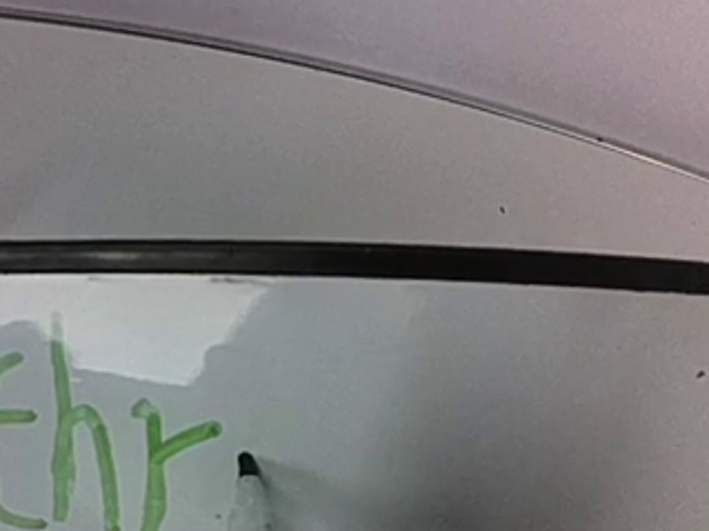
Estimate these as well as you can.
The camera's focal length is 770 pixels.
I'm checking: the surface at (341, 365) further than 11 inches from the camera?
No

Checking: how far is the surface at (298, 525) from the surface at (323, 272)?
1.8 inches

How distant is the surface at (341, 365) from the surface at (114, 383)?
1.6 inches

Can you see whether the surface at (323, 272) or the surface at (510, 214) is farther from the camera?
The surface at (510, 214)

